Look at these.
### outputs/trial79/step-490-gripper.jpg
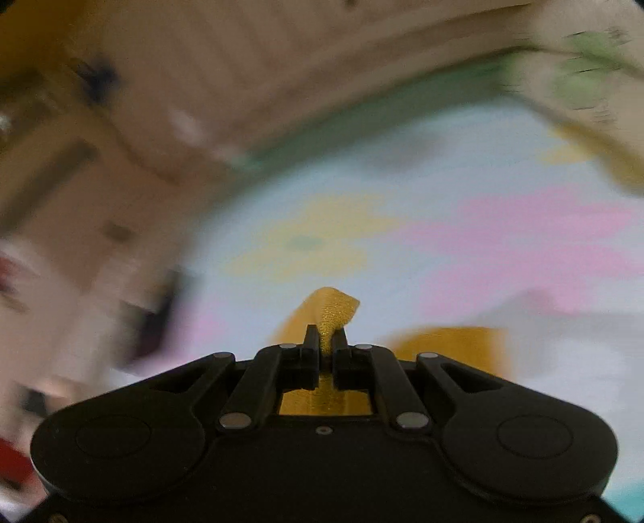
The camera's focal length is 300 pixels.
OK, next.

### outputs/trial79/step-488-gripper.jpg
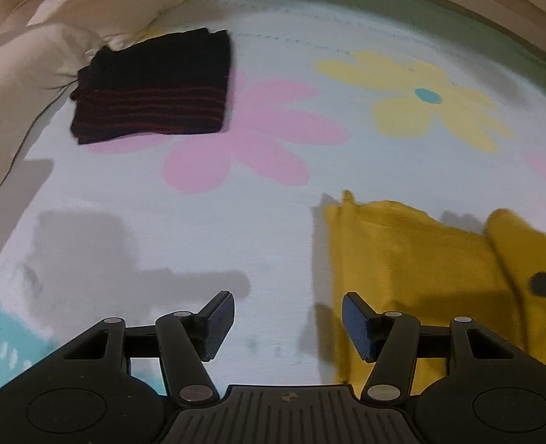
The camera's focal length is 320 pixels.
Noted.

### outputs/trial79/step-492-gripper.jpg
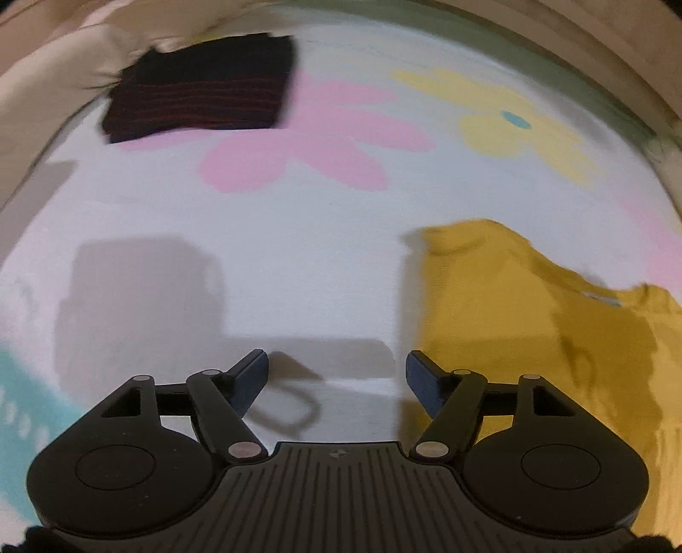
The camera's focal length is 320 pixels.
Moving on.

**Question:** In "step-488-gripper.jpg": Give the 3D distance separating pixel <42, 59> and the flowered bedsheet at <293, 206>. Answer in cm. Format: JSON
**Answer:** {"answer_cm": 41.4}

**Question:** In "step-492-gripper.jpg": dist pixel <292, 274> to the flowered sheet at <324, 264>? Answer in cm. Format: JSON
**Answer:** {"answer_cm": 2.1}

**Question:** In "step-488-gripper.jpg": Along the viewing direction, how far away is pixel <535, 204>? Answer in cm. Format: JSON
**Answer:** {"answer_cm": 34.1}

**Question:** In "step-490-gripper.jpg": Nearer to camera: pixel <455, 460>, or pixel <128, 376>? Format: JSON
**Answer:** {"answer": "pixel <455, 460>"}

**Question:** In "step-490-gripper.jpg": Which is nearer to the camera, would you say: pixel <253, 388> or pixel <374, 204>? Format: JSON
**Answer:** {"answer": "pixel <253, 388>"}

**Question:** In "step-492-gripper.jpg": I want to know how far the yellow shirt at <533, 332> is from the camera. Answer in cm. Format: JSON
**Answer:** {"answer_cm": 18.6}

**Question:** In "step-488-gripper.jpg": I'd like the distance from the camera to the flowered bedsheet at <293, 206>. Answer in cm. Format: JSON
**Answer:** {"answer_cm": 30.3}

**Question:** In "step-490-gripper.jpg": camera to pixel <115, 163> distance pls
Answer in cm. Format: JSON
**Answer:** {"answer_cm": 105.4}

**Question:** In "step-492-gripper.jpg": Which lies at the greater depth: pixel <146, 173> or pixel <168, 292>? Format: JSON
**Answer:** {"answer": "pixel <146, 173>"}

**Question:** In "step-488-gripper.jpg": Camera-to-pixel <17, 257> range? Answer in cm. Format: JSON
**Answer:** {"answer_cm": 24.2}

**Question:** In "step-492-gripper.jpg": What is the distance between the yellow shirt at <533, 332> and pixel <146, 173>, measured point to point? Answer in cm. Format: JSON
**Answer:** {"answer_cm": 31.7}

